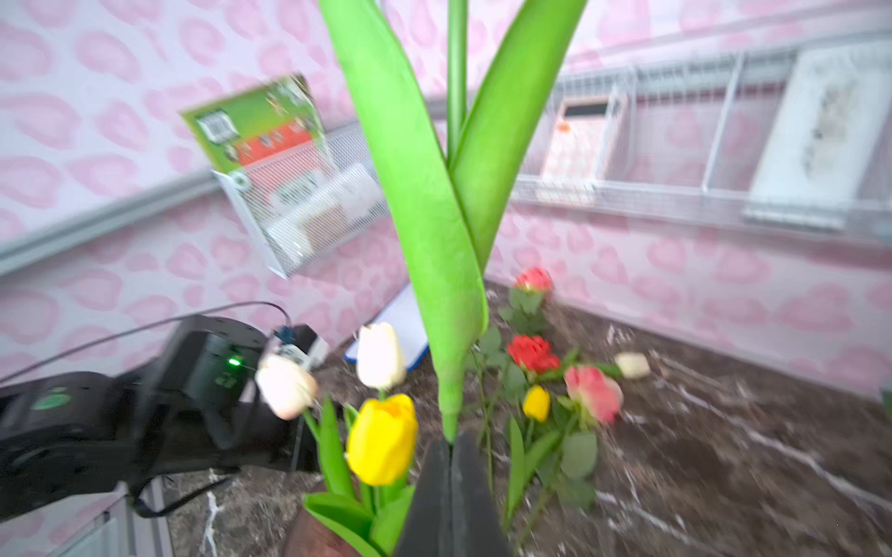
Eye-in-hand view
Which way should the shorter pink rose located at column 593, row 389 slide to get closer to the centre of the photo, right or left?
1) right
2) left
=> 2)
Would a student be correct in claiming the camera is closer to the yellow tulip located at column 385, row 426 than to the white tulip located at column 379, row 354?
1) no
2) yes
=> 2)
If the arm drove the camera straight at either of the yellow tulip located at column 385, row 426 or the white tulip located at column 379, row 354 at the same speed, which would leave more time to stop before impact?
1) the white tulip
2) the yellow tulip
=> 1)
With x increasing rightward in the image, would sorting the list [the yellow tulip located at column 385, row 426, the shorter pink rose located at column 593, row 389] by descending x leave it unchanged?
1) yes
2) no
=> 2)
